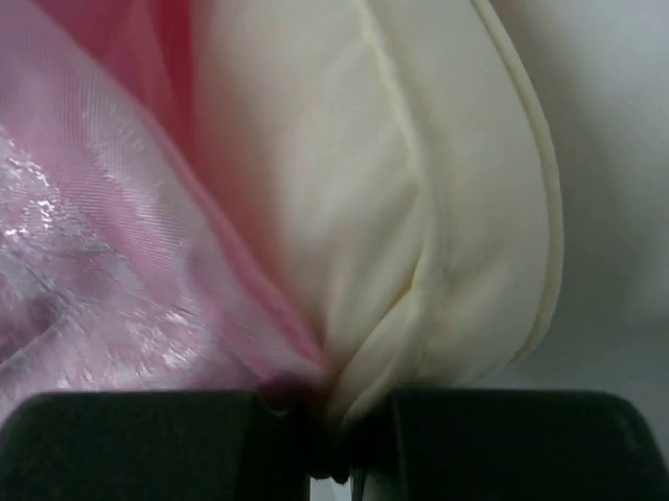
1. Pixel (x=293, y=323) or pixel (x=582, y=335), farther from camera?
pixel (x=582, y=335)
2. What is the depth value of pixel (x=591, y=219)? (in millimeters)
107
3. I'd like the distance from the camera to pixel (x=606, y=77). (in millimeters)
95
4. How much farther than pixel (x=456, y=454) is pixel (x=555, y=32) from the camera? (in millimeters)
73
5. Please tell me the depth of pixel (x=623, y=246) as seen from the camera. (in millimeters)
101
